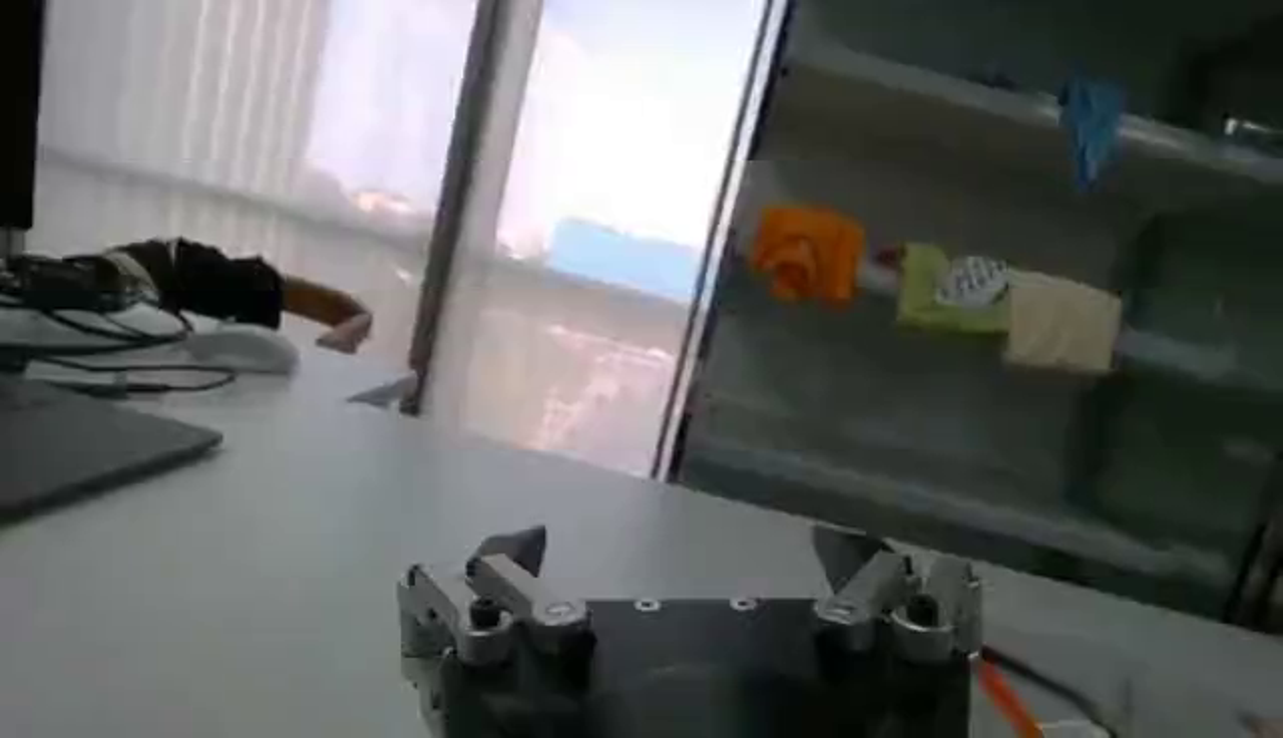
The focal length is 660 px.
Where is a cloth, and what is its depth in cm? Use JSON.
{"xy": [1067, 315], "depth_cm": 113.5}
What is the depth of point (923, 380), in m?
1.52
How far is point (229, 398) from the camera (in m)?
0.56
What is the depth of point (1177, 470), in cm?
124.4
